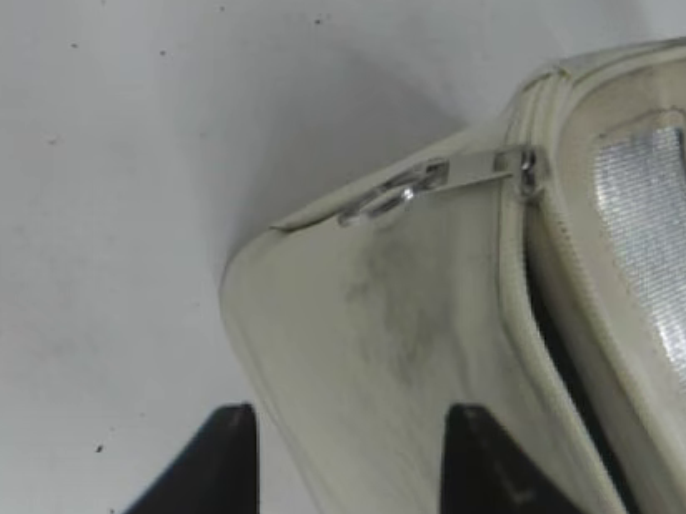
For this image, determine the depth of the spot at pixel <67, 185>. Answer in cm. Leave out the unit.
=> 25.7
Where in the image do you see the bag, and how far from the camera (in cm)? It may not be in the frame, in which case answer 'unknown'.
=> <350, 416>, 23.3 centimeters
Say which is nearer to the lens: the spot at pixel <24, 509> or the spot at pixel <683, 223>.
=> spot at pixel <683, 223>
